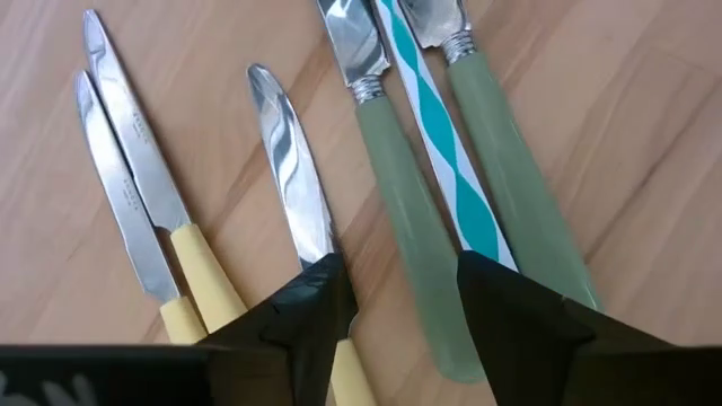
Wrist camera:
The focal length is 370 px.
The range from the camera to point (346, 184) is 12.8 cm.
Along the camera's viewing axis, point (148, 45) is 14.6 cm out.
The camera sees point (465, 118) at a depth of 12.1 cm.
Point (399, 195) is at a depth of 12.2 cm.
